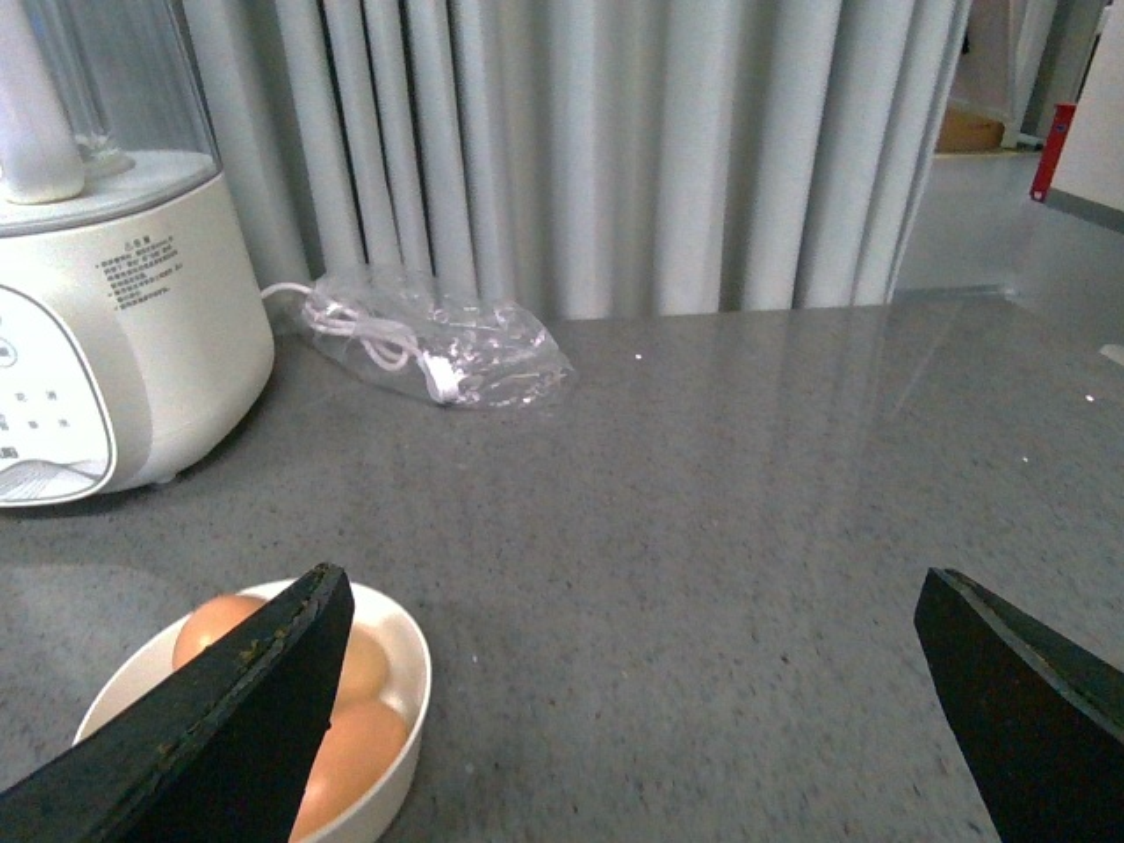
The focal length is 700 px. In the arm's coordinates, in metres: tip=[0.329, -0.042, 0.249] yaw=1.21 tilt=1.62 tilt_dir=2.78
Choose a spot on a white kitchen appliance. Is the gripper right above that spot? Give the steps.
White kitchen appliance: at (137, 341)
Spot straight below the gripper: below the picture
Offset right in the picture ≈ -0.243 m
Offset up in the picture ≈ 0.277 m
Picture right, in the arm's axes = (cos(yaw), sin(yaw)) = (cos(1.21), sin(1.21)) = (0.353, 0.936)
Picture up, in the arm's axes = (-sin(yaw), cos(yaw)) = (-0.936, 0.353)
Move = offset right × picture right + offset up × picture up = -0.243 × (0.353, 0.936) + 0.277 × (-0.936, 0.353) = (-0.345, -0.130) m
Goal = tip + move = (0.329, -0.042) + (-0.345, -0.130) = (-0.016, -0.172) m
Length of the move = √((-0.345)² + (-0.130)²) = 0.369 m
Lined up (within 0.02 m)? 0.369 ≥ 0.02, so no
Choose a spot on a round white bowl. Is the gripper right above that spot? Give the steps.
Round white bowl: at (389, 622)
Spot straight below the gripper: below the picture
Offset right in the picture ≈ -0.087 m
Offset up in the picture ≈ 0.136 m
Picture right, in the arm's axes = (cos(yaw), sin(yaw)) = (cos(1.21), sin(1.21)) = (0.353, 0.936)
Picture up, in the arm's axes = (-sin(yaw), cos(yaw)) = (-0.936, 0.353)
Move = offset right × picture right + offset up × picture up = -0.087 × (0.353, 0.936) + 0.136 × (-0.936, 0.353) = (-0.158, -0.033) m
Goal = tip + move = (0.329, -0.042) + (-0.158, -0.033) = (0.171, -0.075) m
Length of the move = √((-0.158)² + (-0.033)²) = 0.161 m
Lined up (within 0.02 m)? 0.161 ≥ 0.02, so no
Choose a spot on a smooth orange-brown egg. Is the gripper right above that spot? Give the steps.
Smooth orange-brown egg: at (229, 610)
Spot straight below the gripper: below the picture
Offset right in the picture ≈ -0.122 m
Offset up in the picture ≈ 0.094 m
Picture right, in the arm's axes = (cos(yaw), sin(yaw)) = (cos(1.21), sin(1.21)) = (0.353, 0.936)
Picture up, in the arm's axes = (-sin(yaw), cos(yaw)) = (-0.936, 0.353)
Move = offset right × picture right + offset up × picture up = -0.122 × (0.353, 0.936) + 0.094 × (-0.936, 0.353) = (-0.131, -0.081) m
Goal = tip + move = (0.329, -0.042) + (-0.131, -0.081) = (0.198, -0.123) m
Length of the move = √((-0.131)² + (-0.081)²) = 0.154 m
Lined up (within 0.02 m)? 0.154 ≥ 0.02, so no
